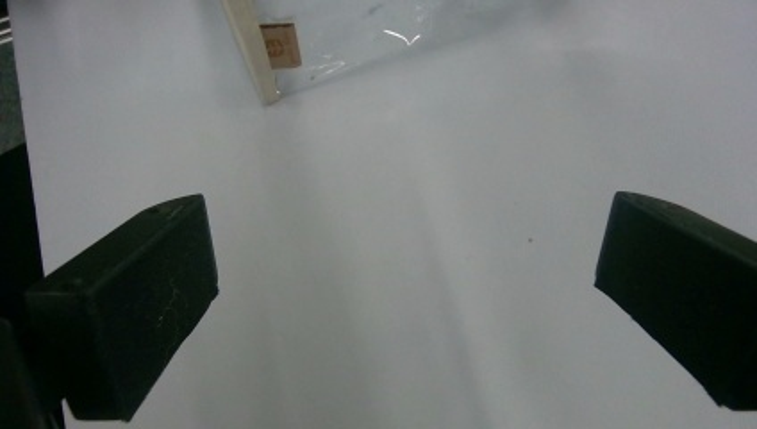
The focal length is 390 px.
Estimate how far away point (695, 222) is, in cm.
7.2
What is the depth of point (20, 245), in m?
0.34
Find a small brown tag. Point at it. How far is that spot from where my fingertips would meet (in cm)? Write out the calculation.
Where the fingertips would meet: pixel (408, 236), depth ≈ 11.2 cm
Small brown tag: pixel (279, 33), depth ≈ 20.0 cm
Ahead = object depth - fingertip depth = 20.0 - 11.2 = 8.8 cm
Right of the fingertips ≈ -6.0 cm
Down from the fingertips ≈ -10.0 cm
Straight-line distance = √(ahead² + right² + down²) = √(8.8² + (-6.0)² + (-10.0)²) = 14.6 cm
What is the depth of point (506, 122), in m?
0.24
